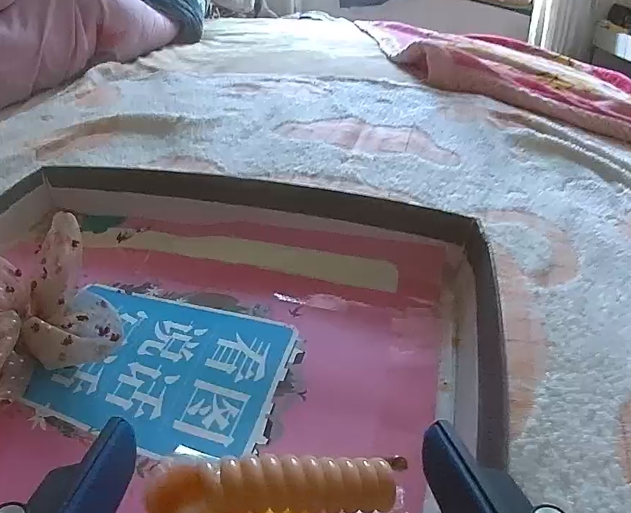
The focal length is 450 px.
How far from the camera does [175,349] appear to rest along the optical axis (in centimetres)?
18.5

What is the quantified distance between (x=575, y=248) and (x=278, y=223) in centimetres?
21.9

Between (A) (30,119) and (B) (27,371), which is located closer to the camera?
(B) (27,371)

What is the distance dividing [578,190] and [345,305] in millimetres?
304

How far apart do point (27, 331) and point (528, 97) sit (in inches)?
26.48

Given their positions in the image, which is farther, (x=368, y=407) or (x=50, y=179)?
(x=50, y=179)

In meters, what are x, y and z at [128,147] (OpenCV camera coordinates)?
(-0.181, -0.112, 0.404)

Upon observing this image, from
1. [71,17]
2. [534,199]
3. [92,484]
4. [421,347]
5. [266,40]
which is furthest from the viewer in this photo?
[266,40]

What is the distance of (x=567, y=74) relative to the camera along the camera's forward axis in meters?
0.968

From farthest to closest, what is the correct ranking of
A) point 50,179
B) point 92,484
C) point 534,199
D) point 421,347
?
point 534,199
point 50,179
point 421,347
point 92,484

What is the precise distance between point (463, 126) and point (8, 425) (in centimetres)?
49.7

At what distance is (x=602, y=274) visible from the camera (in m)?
0.266

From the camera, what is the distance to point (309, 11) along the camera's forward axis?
7.754ft

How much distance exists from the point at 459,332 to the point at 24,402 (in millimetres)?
203

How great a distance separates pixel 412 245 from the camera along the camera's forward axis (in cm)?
24.5

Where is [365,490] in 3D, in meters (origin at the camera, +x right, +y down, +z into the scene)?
(0.015, 0.064, 0.109)

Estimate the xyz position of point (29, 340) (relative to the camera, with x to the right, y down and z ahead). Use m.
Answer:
(-0.123, 0.033, 0.160)

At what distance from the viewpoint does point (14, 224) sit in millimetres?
260

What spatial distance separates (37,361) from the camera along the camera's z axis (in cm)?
16.6

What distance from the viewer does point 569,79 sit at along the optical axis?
0.857 meters

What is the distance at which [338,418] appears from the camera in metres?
0.166

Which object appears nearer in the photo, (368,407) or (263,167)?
(368,407)

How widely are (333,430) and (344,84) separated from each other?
517mm
